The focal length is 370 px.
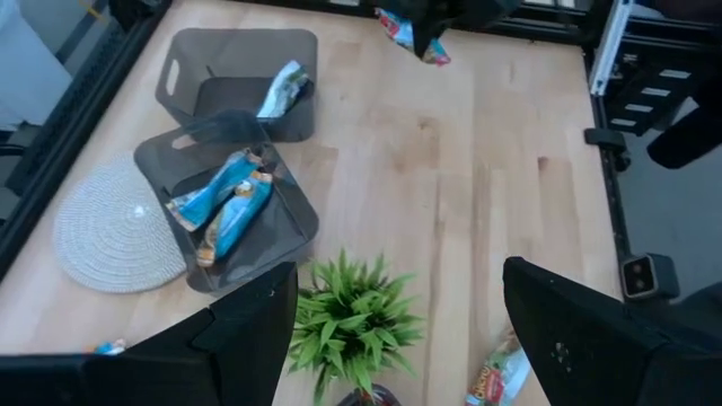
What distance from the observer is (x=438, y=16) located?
403 mm

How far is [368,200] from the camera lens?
18.92 inches

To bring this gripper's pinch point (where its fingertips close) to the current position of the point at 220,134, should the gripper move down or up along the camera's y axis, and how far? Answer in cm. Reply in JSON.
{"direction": "up", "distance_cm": 10.9}

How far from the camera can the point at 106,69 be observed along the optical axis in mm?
553

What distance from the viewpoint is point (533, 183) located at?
0.502 meters

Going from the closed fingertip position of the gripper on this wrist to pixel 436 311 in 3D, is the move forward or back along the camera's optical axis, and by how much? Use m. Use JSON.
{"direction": "forward", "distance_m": 0.308}

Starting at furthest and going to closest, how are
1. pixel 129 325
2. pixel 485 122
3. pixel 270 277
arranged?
pixel 485 122, pixel 129 325, pixel 270 277

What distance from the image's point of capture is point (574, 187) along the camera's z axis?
19.73 inches

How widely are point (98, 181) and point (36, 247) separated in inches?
4.03

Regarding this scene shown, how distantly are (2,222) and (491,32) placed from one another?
76.0 centimetres

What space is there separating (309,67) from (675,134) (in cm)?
121.4

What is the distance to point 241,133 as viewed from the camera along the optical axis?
466mm

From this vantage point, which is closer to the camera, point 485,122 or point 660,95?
point 485,122

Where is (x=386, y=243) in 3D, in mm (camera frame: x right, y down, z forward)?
(28, 45, 454)

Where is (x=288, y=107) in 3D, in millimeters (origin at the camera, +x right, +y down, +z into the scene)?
(-108, -142, 520)

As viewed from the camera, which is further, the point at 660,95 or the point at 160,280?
the point at 660,95

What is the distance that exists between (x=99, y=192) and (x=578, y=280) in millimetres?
611

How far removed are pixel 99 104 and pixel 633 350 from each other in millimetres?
655

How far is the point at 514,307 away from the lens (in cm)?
9.9

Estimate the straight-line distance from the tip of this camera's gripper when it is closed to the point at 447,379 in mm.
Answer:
330

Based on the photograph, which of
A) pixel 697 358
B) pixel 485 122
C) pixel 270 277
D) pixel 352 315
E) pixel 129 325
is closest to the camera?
pixel 697 358

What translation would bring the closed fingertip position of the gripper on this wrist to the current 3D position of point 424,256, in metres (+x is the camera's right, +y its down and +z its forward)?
(0.064, 0.042, 0.338)

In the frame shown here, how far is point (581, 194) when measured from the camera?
1.630ft

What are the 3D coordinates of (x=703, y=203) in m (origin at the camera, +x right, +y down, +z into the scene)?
(1.422, -0.015, 1.514)

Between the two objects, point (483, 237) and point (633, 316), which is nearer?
point (633, 316)

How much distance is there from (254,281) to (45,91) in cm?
185.5

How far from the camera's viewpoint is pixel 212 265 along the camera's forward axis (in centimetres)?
40.6
